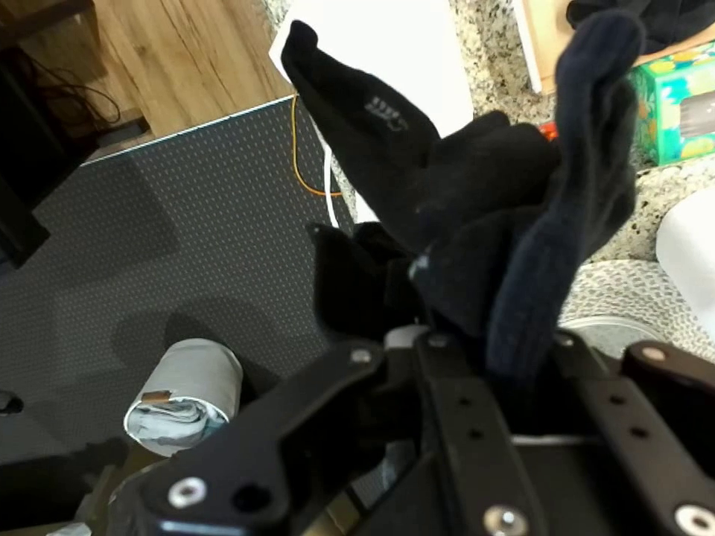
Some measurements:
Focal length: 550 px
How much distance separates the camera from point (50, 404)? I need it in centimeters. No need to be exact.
Point (50, 404) sits about 260 cm away.
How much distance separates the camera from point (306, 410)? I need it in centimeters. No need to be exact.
Point (306, 410) sits about 10 cm away.
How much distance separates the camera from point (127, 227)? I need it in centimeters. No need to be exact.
Point (127, 227) sits about 198 cm away.
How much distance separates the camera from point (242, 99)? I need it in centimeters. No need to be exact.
Point (242, 99) sits about 169 cm away.
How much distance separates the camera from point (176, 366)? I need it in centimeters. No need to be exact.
Point (176, 366) sits about 218 cm away.
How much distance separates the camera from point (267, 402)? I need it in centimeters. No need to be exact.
Point (267, 402) sits about 10 cm away.
